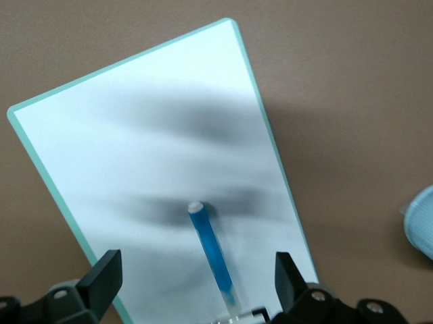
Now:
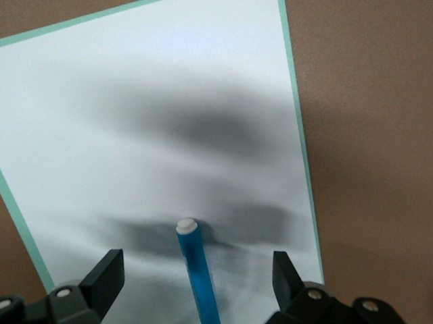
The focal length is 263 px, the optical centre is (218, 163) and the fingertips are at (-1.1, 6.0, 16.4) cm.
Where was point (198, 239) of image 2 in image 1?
[205, 216]
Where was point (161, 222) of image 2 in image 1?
[174, 202]
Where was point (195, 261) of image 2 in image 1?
[205, 234]
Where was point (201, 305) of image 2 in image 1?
[214, 267]
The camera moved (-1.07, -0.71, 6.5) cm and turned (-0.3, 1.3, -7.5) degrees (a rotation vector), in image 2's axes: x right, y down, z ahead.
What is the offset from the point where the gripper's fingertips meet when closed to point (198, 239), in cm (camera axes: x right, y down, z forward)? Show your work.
Same point in image 1: (205, 216)
Lens distortion: small
Corrected for the turn = (205, 216) rotated by (0.3, -1.3, 7.5) degrees = (192, 212)
Disparity in y = 212 - 239 = -27 px
Pixels from centre = 212 - 163 = 49 px
Depth = (focal length * move down - pixels from centre * move ahead) / disparity = (263 * (-0.71) - 49 * 6.5) / (-27) = (-186.73 - 318.5) / (-27) = -505.23 / (-27) = 18.7 cm
Right of the camera = (x - centre x) * depth / focal length = (198 - 218) * 18.7 / 263 = -1.4 cm
Down from the camera = (y - centre y) * depth / focal length = (239 - 163) * 18.7 / 263 = 5.4 cm
From the fingertips = (right, down, depth) - fingertips = (-1.4, 5.4, 18.7) - (-1.1, 6.0, 16.4) = (-0.3, -0.6, 2.3) cm
Between the fingers? no
